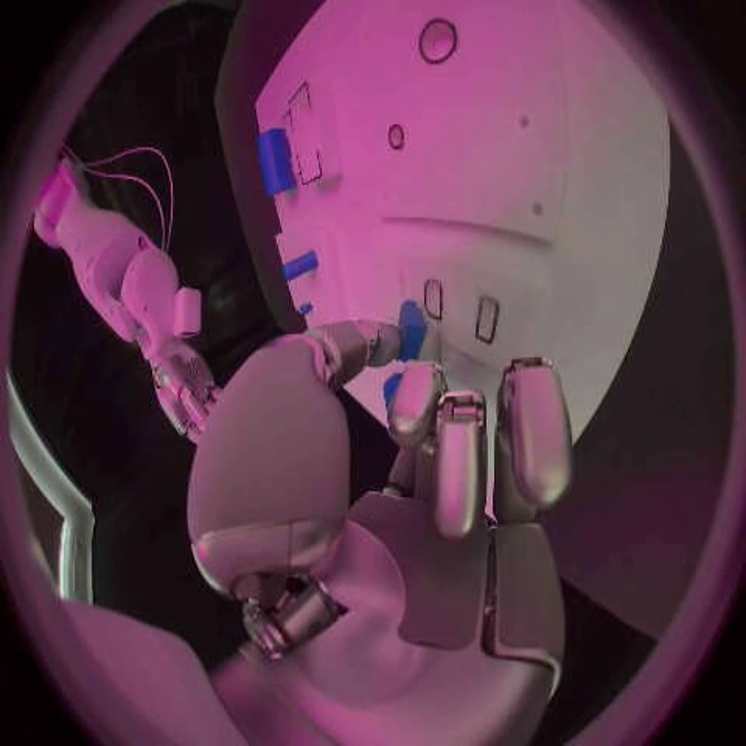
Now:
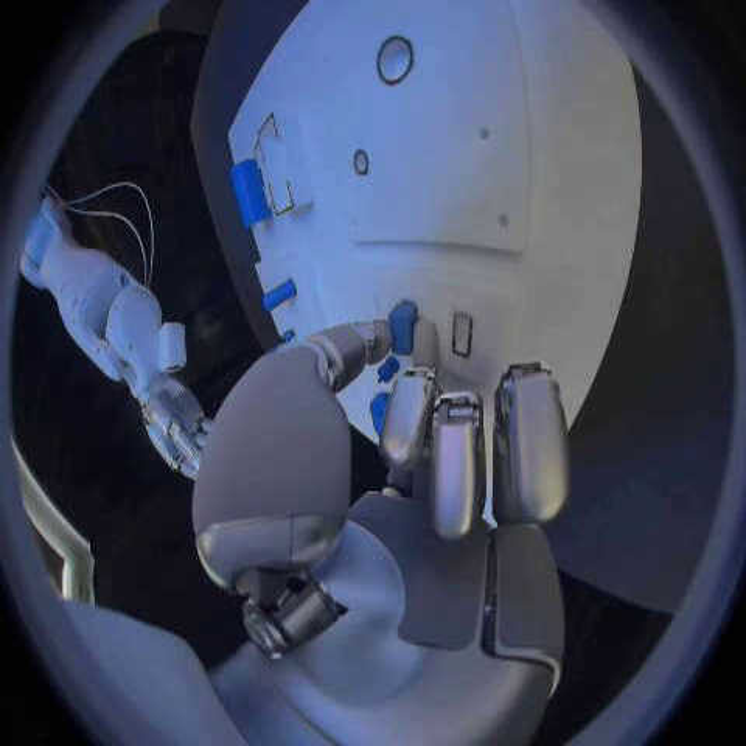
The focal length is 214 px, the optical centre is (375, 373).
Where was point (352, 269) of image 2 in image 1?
[378, 244]
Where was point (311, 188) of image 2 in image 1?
[341, 160]
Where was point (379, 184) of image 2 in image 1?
[415, 160]
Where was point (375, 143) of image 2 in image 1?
[412, 120]
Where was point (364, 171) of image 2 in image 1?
[399, 146]
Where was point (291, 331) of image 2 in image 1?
[308, 305]
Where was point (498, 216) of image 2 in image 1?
[532, 204]
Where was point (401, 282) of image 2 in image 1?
[429, 260]
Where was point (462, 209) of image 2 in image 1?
[497, 193]
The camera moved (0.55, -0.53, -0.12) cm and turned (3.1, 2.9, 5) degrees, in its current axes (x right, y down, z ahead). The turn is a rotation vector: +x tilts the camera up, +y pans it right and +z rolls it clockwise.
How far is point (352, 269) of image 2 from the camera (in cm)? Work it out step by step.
Same point in image 1: (378, 244)
Lens distortion: too large to triangulate
Estimated depth ≈ 15.0 cm
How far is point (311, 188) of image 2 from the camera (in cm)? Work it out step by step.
Same point in image 1: (341, 160)
Lens distortion: too large to triangulate
Estimated depth ≈ 13.3 cm
